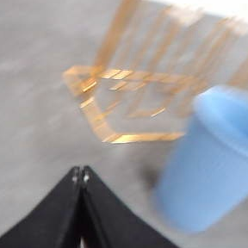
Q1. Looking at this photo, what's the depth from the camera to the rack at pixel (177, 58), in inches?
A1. 25.8 inches.

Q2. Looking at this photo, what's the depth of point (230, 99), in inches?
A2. 14.0 inches.

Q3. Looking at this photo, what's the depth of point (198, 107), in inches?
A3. 13.1 inches.

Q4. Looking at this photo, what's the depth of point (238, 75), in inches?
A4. 28.0 inches.

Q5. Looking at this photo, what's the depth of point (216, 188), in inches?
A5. 12.7 inches.

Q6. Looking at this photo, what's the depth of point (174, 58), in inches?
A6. 25.5 inches.

